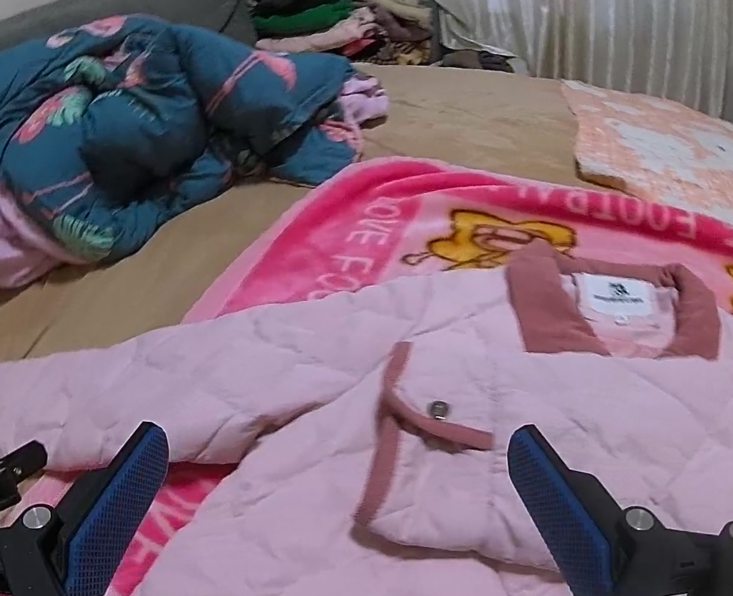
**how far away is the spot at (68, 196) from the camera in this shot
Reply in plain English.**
The depth of the spot at (68, 196) is 51.6 cm.

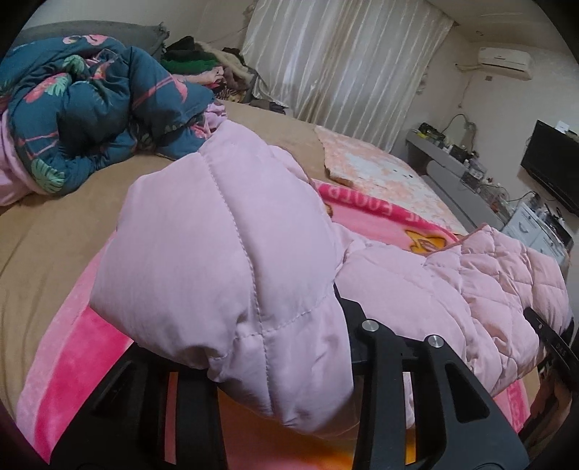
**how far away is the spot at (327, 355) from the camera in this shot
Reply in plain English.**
The depth of the spot at (327, 355) is 6.6 cm.

